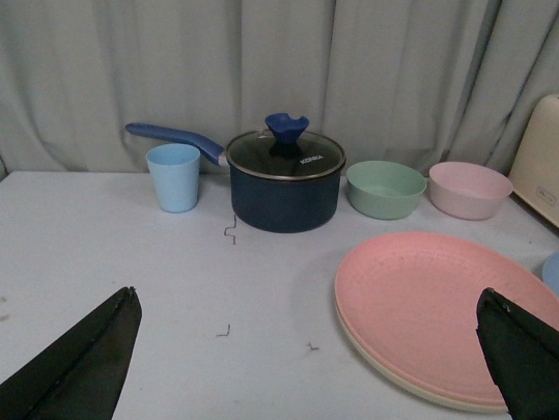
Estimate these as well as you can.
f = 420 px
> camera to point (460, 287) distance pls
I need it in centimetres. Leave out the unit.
48.0
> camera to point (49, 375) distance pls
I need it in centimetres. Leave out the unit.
6.9
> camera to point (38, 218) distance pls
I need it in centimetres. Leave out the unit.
58.2
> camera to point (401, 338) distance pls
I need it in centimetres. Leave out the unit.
41.4
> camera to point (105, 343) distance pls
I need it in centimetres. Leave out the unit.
8.1
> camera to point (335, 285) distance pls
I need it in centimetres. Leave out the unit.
43.4
